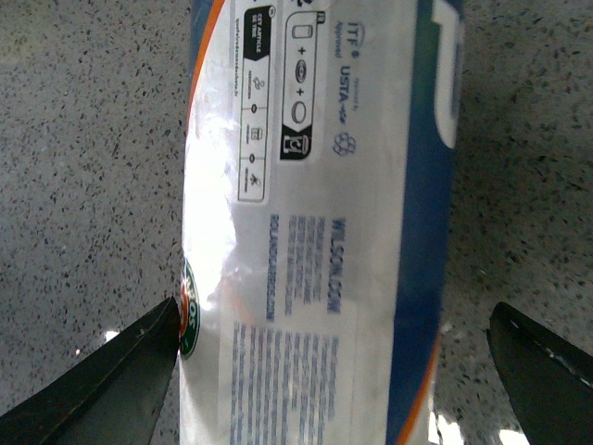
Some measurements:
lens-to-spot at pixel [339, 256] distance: 7.1 cm.
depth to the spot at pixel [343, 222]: 7.1 cm.
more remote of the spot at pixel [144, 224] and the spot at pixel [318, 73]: The spot at pixel [144, 224].
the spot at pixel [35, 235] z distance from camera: 20.1 cm.
